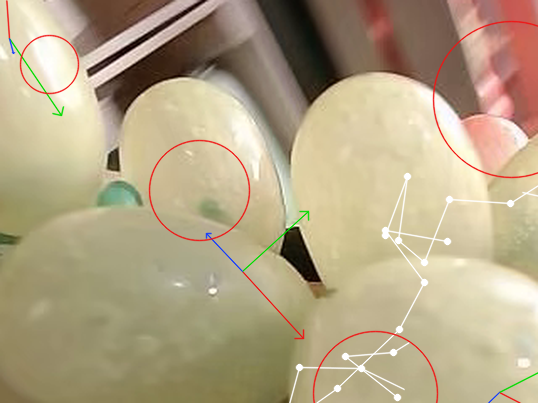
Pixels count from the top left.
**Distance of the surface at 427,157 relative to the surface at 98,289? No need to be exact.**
Roughly 4cm in a straight line.

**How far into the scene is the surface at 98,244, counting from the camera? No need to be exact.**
It's roughly 7cm from the lens.

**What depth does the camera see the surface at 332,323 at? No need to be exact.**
About 6cm.

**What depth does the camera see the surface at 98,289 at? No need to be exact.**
Maybe 6cm.

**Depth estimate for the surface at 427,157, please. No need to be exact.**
Maybe 7cm.

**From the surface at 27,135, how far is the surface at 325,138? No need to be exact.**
My estimate is 4cm.

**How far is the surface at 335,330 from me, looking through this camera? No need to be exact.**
Close to 6cm.

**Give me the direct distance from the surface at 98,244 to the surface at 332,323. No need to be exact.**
Close to 3cm.

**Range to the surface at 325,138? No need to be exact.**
8cm.

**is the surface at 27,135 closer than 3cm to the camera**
no

